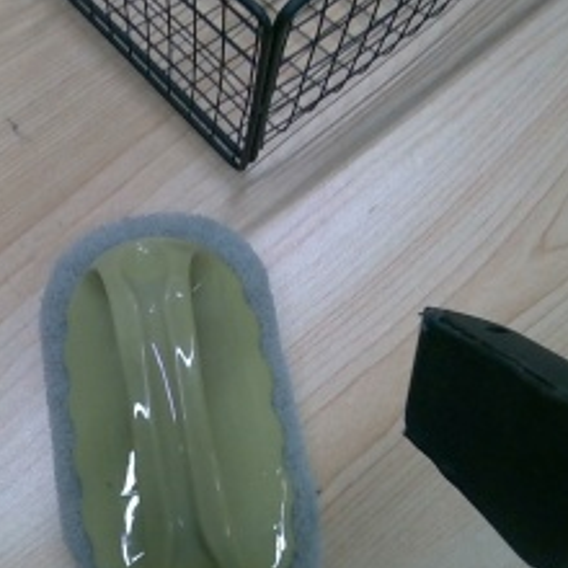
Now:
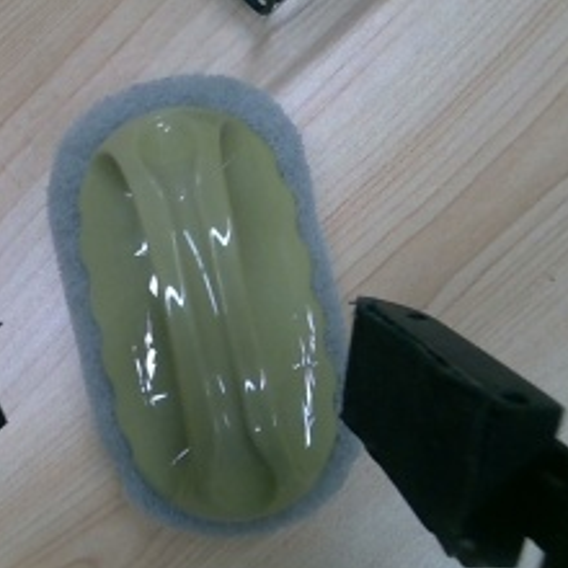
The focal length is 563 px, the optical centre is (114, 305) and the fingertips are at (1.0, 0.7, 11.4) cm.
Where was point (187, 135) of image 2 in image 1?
[161, 258]
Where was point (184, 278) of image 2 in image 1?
[149, 386]
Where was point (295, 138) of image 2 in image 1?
[261, 271]
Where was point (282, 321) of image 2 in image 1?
[240, 432]
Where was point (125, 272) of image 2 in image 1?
[100, 378]
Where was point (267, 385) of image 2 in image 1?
[221, 491]
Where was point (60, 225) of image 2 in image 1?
[49, 331]
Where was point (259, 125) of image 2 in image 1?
[230, 258]
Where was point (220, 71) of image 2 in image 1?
[201, 213]
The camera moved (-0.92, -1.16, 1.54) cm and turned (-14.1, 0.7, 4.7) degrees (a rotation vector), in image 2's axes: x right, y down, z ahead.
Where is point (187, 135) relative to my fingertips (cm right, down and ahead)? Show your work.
Same point in image 1: (161, 258)
Lens distortion: small
With the camera's turn undone = (161, 258) rotated by (14.1, -0.7, -4.7) degrees = (146, 109)
Shift in x = 146 - 187 = -41 px
Pixels from centre = 146 - 114 = 32 px
Depth = (focal length * move right - pixels from centre * move ahead) / shift = (563 * (-0.92) - 32 * 1.54) / (-41) = (-517.96 - 49.28) / (-41) = -567.24 / (-41) = 13.8 cm
Right of the camera = (x - centre x) * depth / focal length = (187 - 114) * 13.8 / 563 = 1.8 cm
Down from the camera = (y - centre y) * depth / focal length = (135 - 305) * 13.8 / 563 = -4.2 cm
From the fingertips = (right, down, depth) - fingertips = (1.8, -4.2, 13.8) - (1.0, 0.7, 11.4) = (0.8, -4.9, 2.4) cm
Between the fingers? no
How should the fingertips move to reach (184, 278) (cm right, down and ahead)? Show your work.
Same point in image 1: (149, 386)
Lens distortion: small
With the camera's turn undone = (149, 386) rotated by (14.1, -0.7, -4.7) degrees = (143, 244)
Shift in x = 143 - 184 = -41 px
Pixels from centre = 143 - 114 = 29 px
Depth = (focal length * move right - pixels from centre * move ahead) / shift = (563 * (-0.92) - 29 * 1.54) / (-41) = (-517.96 - 44.66) / (-41) = -562.62 / (-41) = 13.7 cm
Right of the camera = (x - centre x) * depth / focal length = (184 - 114) * 13.7 / 563 = 1.7 cm
Down from the camera = (y - centre y) * depth / focal length = (278 - 305) * 13.7 / 563 = -0.7 cm
From the fingertips = (right, down, depth) - fingertips = (1.7, -0.7, 13.7) - (1.0, 0.7, 11.4) = (0.7, -1.4, 2.3) cm
Between the fingers? no
